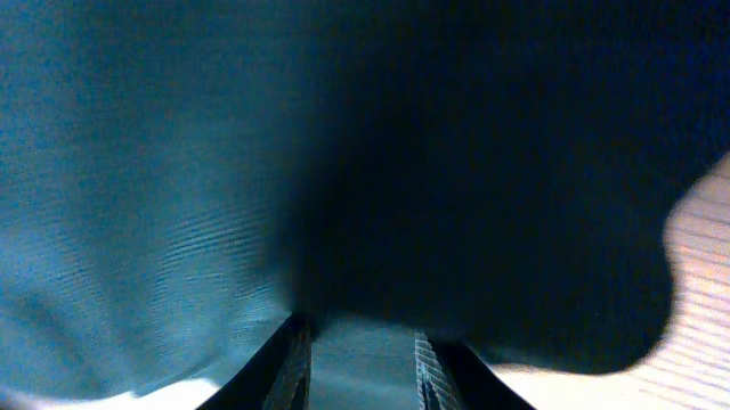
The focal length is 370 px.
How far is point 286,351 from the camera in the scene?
2.92 inches

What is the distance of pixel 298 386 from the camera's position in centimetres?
8.6
